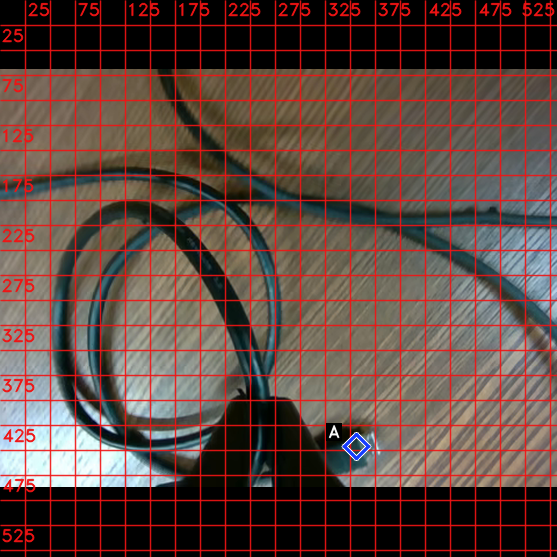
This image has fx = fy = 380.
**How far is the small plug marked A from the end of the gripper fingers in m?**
Approximately 0.097 m.

